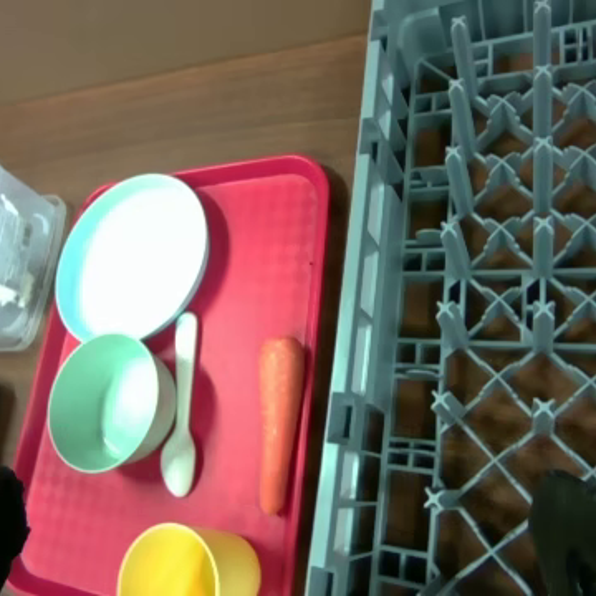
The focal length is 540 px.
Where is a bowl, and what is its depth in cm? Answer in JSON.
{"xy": [113, 383], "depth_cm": 50.1}
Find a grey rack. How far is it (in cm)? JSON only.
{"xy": [573, 328], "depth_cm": 35.0}
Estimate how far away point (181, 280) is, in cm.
50.9
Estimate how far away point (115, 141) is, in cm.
62.6
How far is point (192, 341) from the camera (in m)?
0.48
